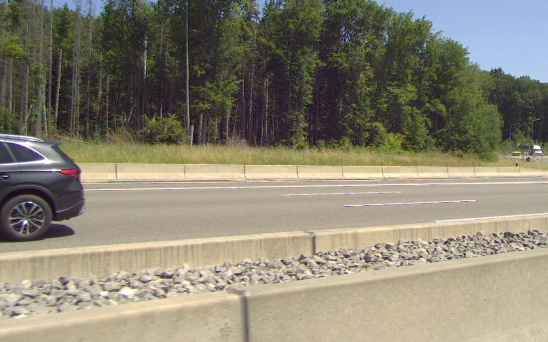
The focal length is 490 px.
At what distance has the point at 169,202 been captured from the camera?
29.5ft

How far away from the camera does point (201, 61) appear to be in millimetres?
64690

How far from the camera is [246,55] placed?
252ft

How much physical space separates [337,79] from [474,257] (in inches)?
2854

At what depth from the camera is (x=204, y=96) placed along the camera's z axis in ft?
183

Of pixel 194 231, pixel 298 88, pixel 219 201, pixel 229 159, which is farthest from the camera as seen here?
pixel 298 88

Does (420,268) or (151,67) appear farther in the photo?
(151,67)

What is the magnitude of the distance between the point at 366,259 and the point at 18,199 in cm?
609

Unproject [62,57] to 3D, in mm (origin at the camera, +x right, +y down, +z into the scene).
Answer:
(-33080, -17077, 75537)

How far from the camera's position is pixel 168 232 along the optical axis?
339 inches

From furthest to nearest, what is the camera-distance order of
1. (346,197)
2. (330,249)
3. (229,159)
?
1. (229,159)
2. (346,197)
3. (330,249)

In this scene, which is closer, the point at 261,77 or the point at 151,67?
the point at 151,67

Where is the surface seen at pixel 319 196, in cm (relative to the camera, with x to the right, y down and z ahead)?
(150, 79, 1607)

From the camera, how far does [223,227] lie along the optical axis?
9.34 meters

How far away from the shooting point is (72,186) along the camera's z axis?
7912mm

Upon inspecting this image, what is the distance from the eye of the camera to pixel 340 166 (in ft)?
101

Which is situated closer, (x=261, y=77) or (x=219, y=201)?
(x=219, y=201)

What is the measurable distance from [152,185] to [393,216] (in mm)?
5614

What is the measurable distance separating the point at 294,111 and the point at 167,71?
67.0 ft

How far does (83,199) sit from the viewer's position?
813 cm

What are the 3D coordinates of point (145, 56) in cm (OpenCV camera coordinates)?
(-1735, -1486, 6498)

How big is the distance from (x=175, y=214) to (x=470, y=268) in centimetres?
841

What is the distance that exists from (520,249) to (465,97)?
246 ft
